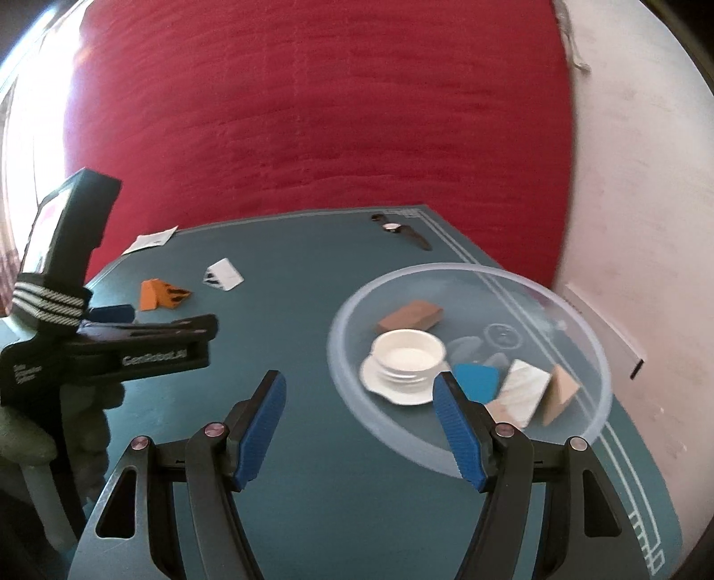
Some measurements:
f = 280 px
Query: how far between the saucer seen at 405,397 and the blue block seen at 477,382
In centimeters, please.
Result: 4.9 centimeters
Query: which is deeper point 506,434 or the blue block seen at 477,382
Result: The blue block seen at 477,382
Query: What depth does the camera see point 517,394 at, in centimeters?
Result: 14.2 centimeters
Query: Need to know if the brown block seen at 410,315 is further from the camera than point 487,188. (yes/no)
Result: No
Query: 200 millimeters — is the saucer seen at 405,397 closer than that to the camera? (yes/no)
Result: Yes
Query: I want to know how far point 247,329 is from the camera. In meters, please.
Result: 0.251 meters
